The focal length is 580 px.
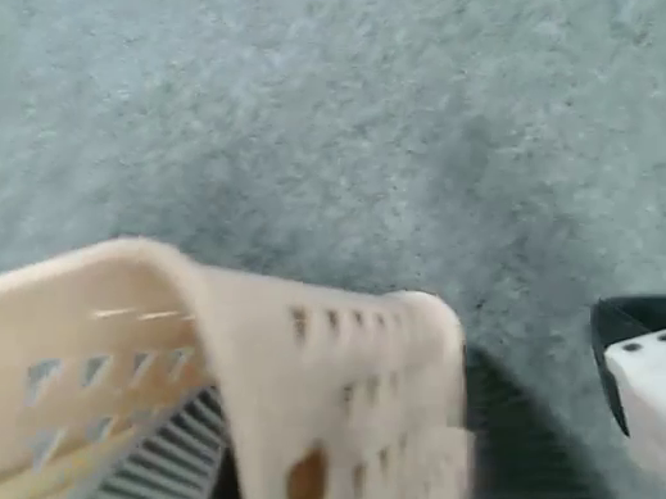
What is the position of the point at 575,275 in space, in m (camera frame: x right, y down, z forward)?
(0.120, 0.013, 0.290)

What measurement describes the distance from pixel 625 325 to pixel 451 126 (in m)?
0.149

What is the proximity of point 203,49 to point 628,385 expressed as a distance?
0.898 feet

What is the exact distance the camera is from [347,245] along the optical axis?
285 millimetres

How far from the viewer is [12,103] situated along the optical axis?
1.000ft

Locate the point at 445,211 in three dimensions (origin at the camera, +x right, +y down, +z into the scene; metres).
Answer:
(0.058, -0.020, 0.298)

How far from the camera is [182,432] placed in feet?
0.319

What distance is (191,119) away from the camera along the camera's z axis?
30.8 cm

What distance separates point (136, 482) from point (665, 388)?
0.422 ft

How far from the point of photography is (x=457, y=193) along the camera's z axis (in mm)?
304

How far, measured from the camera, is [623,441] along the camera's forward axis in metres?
0.260

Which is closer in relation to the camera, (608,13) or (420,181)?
(420,181)

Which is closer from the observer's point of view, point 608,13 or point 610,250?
point 610,250

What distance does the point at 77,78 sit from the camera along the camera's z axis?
12.36 inches

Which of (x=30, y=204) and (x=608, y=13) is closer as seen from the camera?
(x=30, y=204)

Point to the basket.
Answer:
(336, 377)

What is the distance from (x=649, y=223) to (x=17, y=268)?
314 millimetres

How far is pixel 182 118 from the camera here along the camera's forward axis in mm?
308
